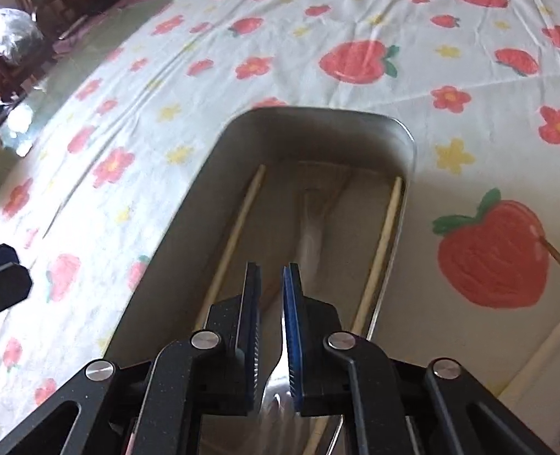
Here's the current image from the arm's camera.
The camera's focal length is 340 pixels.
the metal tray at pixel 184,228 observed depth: 19.6cm
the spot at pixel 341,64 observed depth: 30.6cm
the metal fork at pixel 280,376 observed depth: 17.7cm
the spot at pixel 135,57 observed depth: 46.3cm
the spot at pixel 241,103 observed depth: 31.3cm
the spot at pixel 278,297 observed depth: 20.6cm
